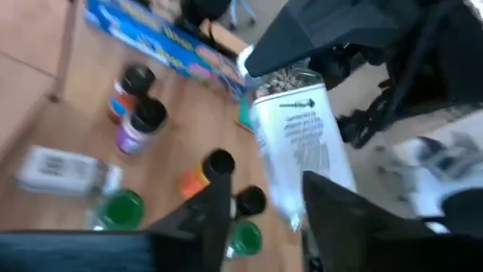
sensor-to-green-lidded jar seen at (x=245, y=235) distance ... 318 mm
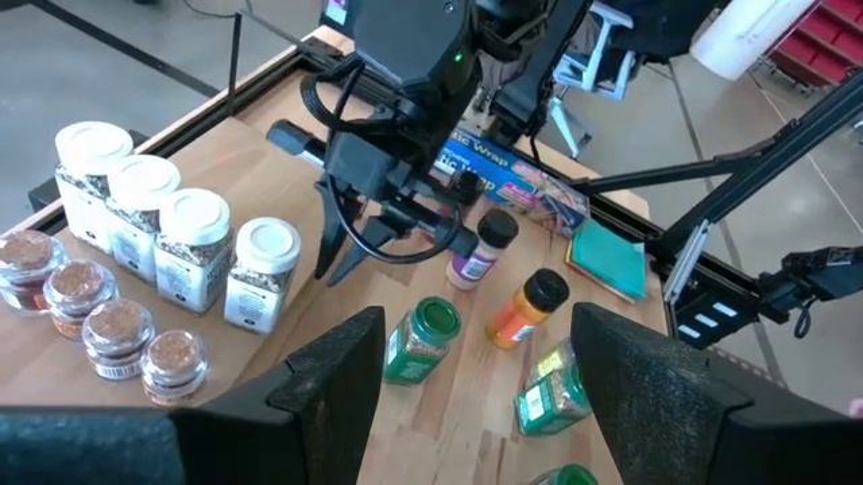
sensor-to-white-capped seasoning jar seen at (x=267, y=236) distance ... 322 mm
